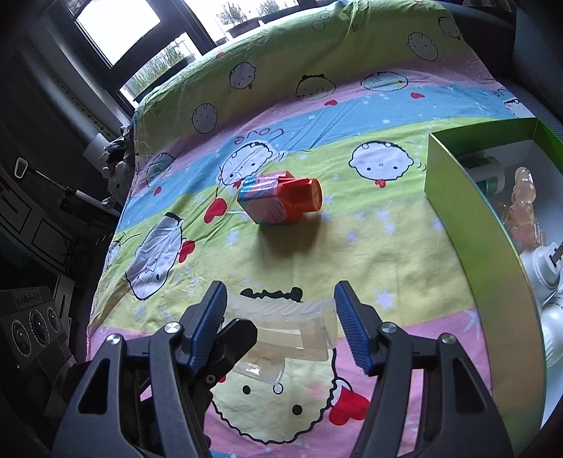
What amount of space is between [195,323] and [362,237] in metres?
0.164

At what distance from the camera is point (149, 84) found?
0.935 m

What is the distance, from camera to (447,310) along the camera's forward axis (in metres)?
0.126

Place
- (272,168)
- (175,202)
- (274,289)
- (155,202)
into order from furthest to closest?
(155,202) > (175,202) > (272,168) > (274,289)

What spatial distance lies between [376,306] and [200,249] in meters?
0.232

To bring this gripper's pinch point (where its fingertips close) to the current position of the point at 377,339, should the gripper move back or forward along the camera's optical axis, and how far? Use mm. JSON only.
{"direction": "back", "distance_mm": 58}

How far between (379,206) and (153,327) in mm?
326

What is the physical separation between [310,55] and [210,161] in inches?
13.36

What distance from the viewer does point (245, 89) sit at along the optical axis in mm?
434

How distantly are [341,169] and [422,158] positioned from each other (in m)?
0.104

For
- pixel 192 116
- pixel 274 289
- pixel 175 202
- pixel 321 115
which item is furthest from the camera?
pixel 192 116

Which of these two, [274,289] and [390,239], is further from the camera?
[274,289]

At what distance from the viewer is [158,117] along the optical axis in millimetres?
488

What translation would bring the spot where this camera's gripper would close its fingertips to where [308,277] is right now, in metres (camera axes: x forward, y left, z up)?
(0.068, -0.023, -0.007)

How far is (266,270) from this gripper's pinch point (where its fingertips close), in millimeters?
94

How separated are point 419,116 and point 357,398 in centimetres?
35.5

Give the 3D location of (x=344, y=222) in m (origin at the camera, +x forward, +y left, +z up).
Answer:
(0.212, -0.062, 0.008)

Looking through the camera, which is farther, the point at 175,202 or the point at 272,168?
the point at 175,202

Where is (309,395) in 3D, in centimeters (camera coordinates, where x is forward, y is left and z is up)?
(13.4, -2.1, -13.1)

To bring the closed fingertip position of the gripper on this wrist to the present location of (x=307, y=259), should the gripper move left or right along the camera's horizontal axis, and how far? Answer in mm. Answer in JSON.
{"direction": "right", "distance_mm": 22}

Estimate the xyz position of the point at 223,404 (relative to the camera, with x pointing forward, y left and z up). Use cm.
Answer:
(14.9, 5.6, -16.4)

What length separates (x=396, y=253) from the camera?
173 millimetres

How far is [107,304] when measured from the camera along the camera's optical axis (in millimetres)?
309

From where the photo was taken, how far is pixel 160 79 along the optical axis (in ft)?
3.008

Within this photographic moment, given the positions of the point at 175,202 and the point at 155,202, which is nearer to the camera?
the point at 175,202

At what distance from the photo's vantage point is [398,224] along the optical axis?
0.184 m

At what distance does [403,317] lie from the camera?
5.55 inches
